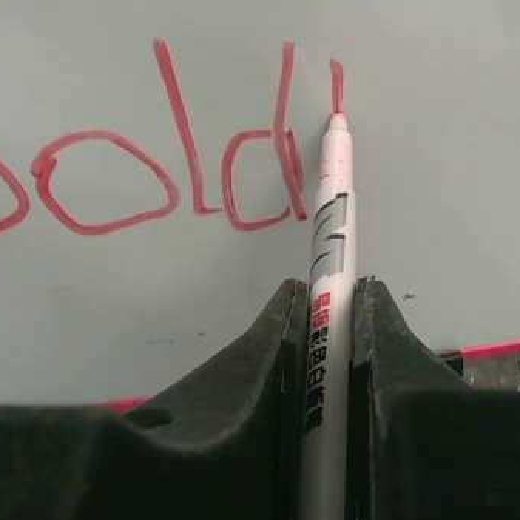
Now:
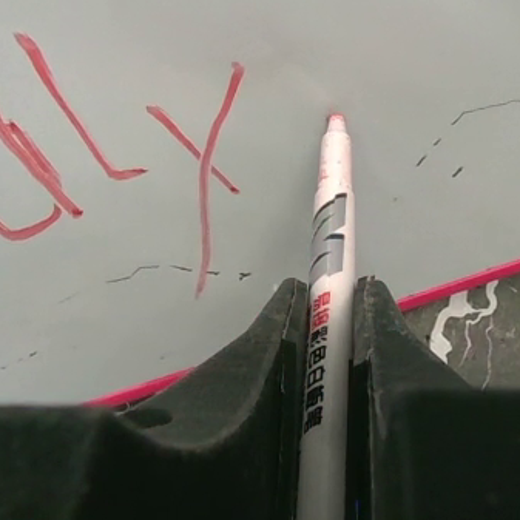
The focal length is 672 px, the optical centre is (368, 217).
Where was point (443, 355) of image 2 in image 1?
out of view
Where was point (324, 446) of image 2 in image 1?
moved
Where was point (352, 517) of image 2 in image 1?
on the gripper
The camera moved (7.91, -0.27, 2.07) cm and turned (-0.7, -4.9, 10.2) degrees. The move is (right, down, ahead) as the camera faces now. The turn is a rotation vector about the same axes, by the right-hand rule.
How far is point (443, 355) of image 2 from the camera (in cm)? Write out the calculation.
In image 1: out of view, so can't triangulate
Depth ≈ 26.8 cm
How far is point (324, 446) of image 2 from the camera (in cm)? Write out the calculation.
In image 1: it moved, so can't triangulate
Depth ≈ 10.8 cm
